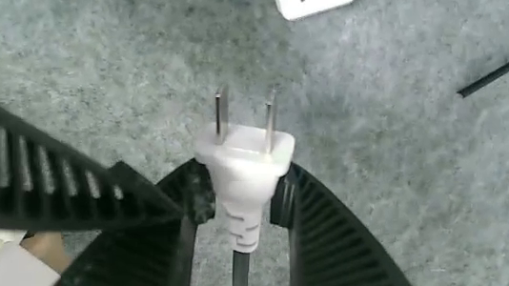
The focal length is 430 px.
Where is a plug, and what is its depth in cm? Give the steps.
Pixel: (245, 157)
Endpoints: (196, 147), (278, 180)
Size in the image = sqrt((278 - 196)^2 + (180 - 147)^2) = 88 px
Actual size ≈ 2.4 cm
Distance from the camera = focal length * actual size / size in the image = 430 * 2.4 / 88 = 11.7 cm
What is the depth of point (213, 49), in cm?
18.0
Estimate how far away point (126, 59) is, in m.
0.18
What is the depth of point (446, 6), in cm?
17.8
